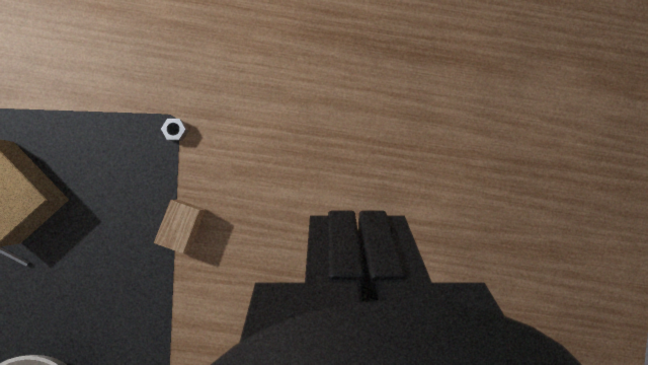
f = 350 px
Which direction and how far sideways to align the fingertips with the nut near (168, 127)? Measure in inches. 6.2 left
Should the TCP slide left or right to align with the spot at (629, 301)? right
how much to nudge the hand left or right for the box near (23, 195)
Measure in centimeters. 26.7 left
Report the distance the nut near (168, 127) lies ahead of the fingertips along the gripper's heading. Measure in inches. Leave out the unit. 8.8
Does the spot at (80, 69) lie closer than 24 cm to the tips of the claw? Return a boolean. false
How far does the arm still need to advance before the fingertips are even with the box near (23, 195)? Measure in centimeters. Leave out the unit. 17.0
